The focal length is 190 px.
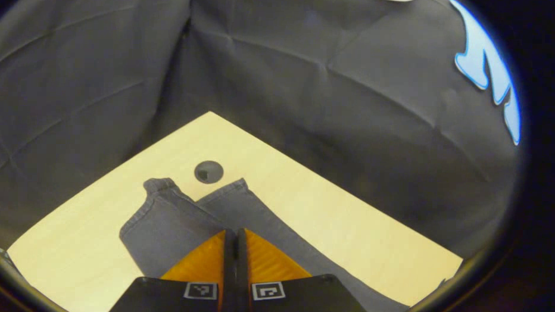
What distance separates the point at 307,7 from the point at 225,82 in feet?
1.532

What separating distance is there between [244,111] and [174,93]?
0.523m

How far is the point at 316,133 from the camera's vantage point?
1.864ft

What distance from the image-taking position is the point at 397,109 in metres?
0.407

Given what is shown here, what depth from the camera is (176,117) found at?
996 mm

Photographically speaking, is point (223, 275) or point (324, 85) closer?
point (223, 275)

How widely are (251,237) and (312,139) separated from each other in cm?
49.2

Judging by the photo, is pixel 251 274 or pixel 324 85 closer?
pixel 251 274

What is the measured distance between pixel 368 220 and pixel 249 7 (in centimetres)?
78.1

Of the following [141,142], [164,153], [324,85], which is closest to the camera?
[164,153]

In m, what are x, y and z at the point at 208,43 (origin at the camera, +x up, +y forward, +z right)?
(0.546, 0.638, -0.268)

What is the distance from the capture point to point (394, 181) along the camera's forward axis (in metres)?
0.490

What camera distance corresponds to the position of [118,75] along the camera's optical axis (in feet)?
1.775

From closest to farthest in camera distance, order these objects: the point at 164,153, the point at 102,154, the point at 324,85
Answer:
the point at 164,153, the point at 324,85, the point at 102,154

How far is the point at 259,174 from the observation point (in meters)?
0.381

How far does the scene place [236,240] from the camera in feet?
0.405

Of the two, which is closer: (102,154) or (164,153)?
(164,153)

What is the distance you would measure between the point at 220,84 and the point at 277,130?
34.0 cm

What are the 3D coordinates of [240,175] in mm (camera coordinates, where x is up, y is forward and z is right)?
(-44, 367, -71)

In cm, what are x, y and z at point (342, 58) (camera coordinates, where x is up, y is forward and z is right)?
(28.0, 42.0, 18.6)

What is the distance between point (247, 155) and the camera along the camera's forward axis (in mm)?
410

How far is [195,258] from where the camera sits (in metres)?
0.089

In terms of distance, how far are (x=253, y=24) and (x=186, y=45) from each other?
454mm
